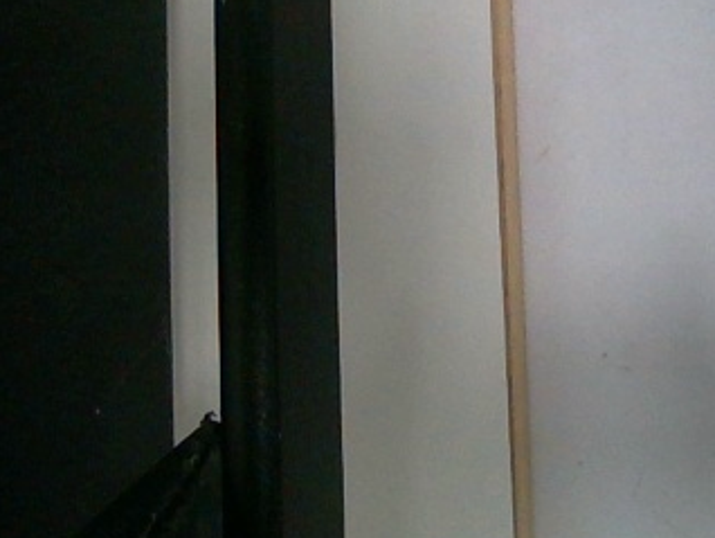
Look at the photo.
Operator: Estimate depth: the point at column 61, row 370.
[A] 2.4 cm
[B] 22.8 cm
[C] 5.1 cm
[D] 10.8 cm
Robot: D
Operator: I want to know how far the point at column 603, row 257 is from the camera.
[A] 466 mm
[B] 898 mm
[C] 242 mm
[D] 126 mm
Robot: C
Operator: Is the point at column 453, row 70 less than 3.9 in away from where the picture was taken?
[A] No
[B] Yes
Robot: A
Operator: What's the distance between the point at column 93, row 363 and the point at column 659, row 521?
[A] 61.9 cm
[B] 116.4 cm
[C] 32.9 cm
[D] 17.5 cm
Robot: D
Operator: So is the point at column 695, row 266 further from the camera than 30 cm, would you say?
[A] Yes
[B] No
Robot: B
